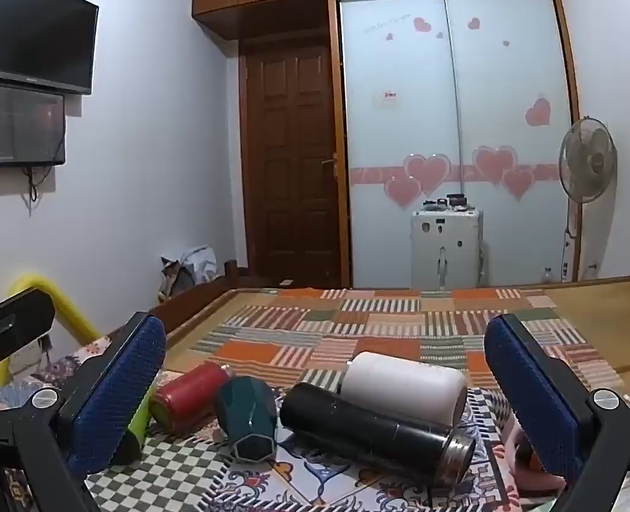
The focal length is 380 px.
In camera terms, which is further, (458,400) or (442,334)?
(442,334)

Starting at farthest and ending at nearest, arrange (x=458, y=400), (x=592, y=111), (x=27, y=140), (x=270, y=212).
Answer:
(x=270, y=212) > (x=592, y=111) > (x=27, y=140) > (x=458, y=400)

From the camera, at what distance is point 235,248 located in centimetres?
319.3

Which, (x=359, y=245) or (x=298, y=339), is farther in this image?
(x=359, y=245)

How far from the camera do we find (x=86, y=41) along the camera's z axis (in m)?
1.264

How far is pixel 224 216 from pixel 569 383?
3.032 m

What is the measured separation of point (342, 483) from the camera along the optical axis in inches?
13.13

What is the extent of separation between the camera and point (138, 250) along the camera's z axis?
6.288 ft

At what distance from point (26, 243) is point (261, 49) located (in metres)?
2.445

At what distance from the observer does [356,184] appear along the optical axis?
2308mm

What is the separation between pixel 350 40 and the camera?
211.4cm

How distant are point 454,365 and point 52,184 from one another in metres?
1.587

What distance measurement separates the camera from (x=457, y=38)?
76.59 inches

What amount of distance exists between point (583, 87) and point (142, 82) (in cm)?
262.4

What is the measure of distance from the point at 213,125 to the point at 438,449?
283.5 cm

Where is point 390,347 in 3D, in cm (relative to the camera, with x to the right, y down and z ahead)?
(21.0, 26.2, 104.6)

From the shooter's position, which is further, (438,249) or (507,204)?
(507,204)

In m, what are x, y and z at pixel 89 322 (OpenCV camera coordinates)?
(-1.030, 0.331, 1.522)

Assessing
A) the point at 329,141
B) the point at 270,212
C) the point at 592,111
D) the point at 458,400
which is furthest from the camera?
the point at 270,212

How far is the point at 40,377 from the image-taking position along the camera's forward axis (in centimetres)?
63.4

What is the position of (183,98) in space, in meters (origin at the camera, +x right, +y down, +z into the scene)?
(-0.887, -1.031, 2.285)

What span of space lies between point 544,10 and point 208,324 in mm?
2608

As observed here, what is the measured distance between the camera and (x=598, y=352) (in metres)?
0.799
